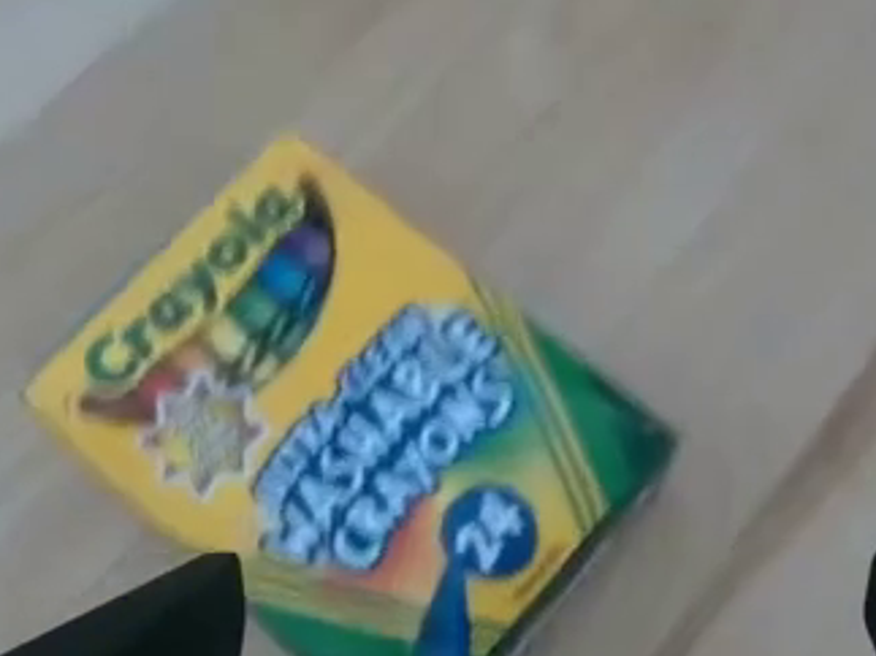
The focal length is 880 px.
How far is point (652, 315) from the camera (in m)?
0.190
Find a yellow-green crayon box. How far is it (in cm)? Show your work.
Location: (307, 394)
Opposite edges: (153, 260), (551, 601)
Size in pixels = √((551 − 153)² + (601 − 260)²) = 524 px
Actual size ≈ 9.7 cm
Depth = focal length × actual size ÷ size in pixels = 880 × 9.7 ÷ 524 = 16.3 cm
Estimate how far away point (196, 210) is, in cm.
19.7
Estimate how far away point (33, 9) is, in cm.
21.1
